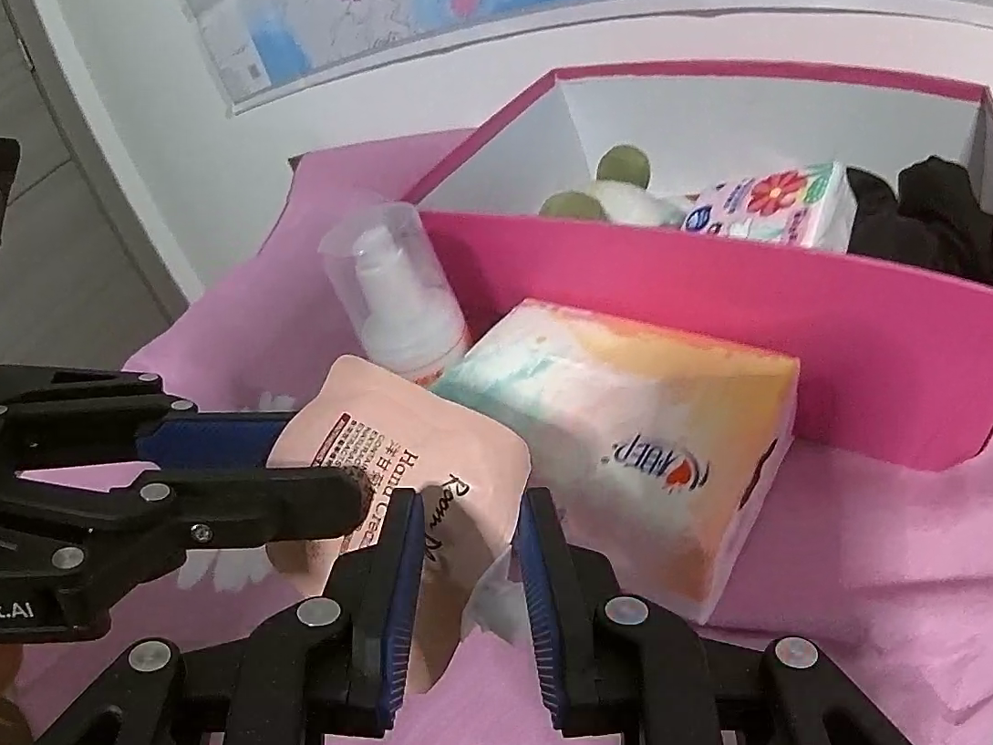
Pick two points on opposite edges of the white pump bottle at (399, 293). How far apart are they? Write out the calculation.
True size ≈ 4.3 cm
Opposite edges: (347, 317), (443, 274)
Size in the image = √((443 − 347)² + (317 − 274)²) = 105 px
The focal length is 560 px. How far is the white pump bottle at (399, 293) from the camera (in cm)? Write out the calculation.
Depth = focal length × true size ÷ size in the image = 560 × 4.3 ÷ 105 = 22.9 cm
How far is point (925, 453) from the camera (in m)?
0.158
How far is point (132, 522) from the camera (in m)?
0.094
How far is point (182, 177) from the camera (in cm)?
102.0
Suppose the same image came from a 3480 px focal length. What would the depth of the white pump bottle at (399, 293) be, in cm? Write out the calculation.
Depth = focal length × true size ÷ size in the image = 3480 × 4.3 ÷ 105 = 142.5 cm
